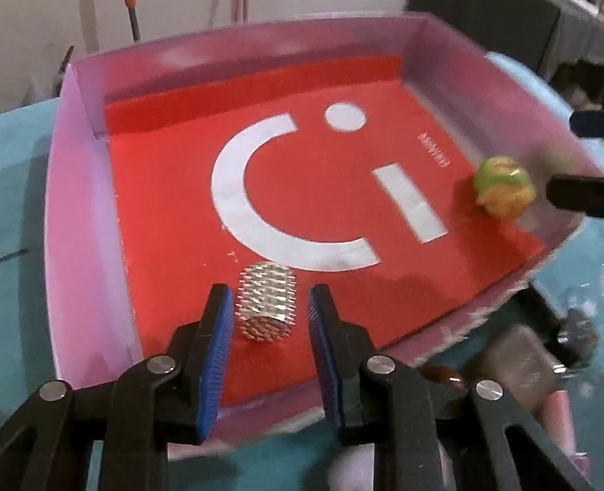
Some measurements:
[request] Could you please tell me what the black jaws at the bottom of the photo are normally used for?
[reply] Gripping and picking up objects.
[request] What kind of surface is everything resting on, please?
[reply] Everything appears to be resting on a blue-green surface, like a covered table.
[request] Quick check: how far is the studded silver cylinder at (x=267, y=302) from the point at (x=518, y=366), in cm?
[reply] 13.6
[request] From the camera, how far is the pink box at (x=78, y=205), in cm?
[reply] 15.3
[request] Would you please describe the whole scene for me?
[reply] A black gripper with blue inner edges reaches into an open container with pinkish sides and a red base marked with white shapes. Inside are a silver cylinder covered in small bumps and a small, blurry green and orange object. More blurry items lie outside the container at the lower right, on a blue-green surface.
